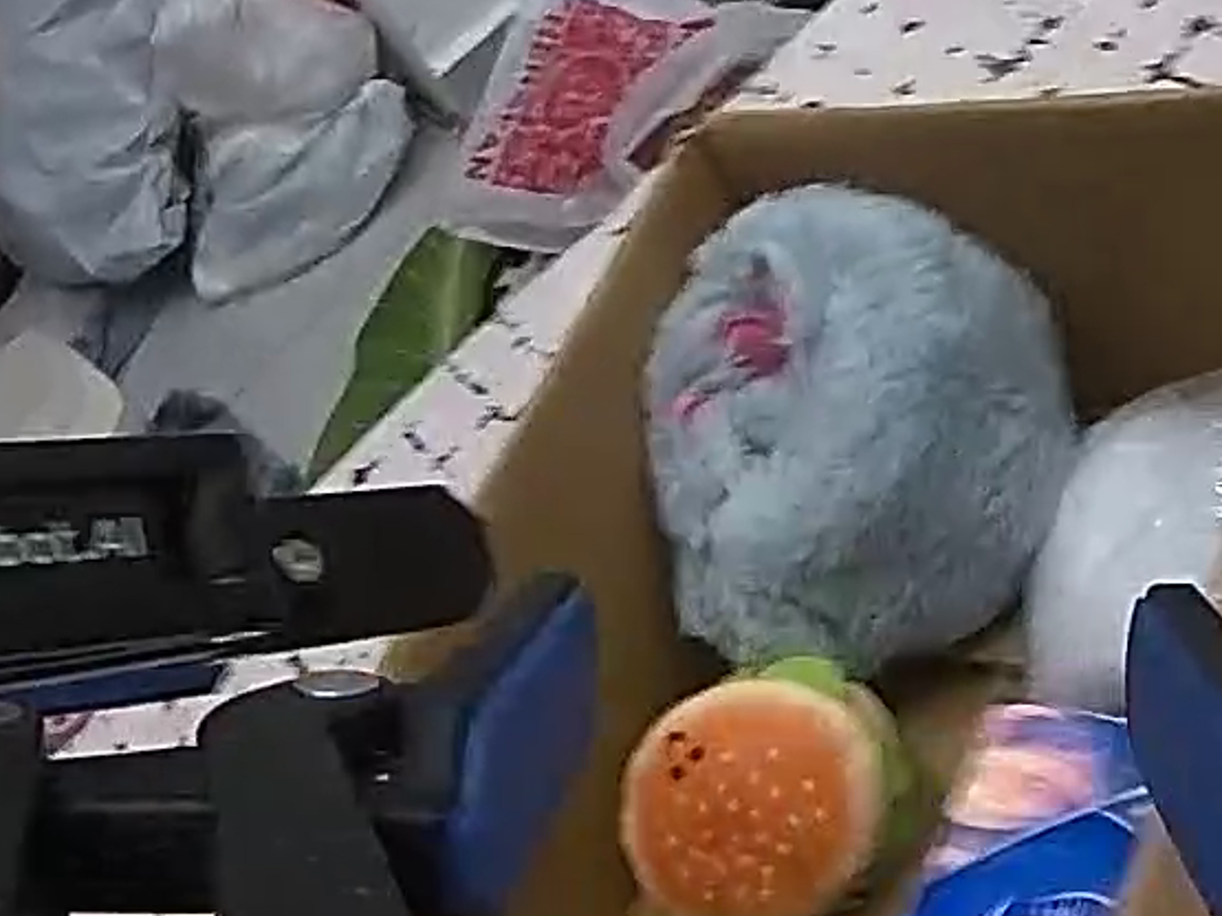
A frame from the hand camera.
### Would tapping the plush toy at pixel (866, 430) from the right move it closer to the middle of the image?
Yes

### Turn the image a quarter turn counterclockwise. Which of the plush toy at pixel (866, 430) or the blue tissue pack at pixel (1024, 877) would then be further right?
The blue tissue pack

